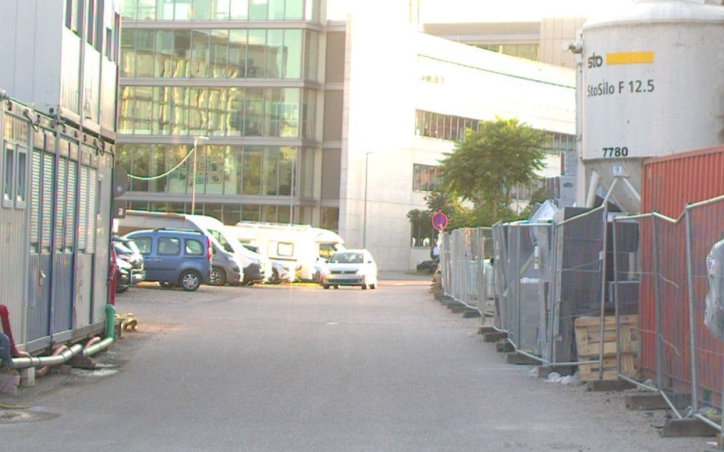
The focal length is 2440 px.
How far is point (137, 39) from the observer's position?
122ft

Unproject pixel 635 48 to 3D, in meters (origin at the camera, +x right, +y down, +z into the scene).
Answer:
(3.64, -2.34, 32.38)

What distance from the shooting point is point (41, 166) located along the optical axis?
88.6 feet

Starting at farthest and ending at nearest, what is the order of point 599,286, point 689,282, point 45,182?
point 599,286
point 45,182
point 689,282

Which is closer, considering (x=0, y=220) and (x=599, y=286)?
(x=0, y=220)

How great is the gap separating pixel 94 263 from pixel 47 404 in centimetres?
804

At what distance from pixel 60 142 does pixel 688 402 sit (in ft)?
27.8

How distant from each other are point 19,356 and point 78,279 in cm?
502

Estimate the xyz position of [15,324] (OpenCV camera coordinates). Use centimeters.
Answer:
(-355, 101, 2503)

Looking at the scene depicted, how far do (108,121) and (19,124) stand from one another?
26.2ft

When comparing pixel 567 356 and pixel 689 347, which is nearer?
pixel 689 347

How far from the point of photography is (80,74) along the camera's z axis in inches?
1185

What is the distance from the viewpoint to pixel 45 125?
27.2m

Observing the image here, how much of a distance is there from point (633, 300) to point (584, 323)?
78cm

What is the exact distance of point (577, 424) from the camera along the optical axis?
73.5 feet

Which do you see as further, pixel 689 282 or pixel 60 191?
pixel 60 191

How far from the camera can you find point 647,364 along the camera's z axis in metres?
29.9

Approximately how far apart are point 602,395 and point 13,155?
702cm

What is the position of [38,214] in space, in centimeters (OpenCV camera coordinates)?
(-354, -12, 2679)

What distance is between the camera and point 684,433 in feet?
68.2

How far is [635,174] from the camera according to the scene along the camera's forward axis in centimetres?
3244

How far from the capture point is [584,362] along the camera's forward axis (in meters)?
30.2

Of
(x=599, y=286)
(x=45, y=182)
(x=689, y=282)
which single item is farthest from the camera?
(x=599, y=286)
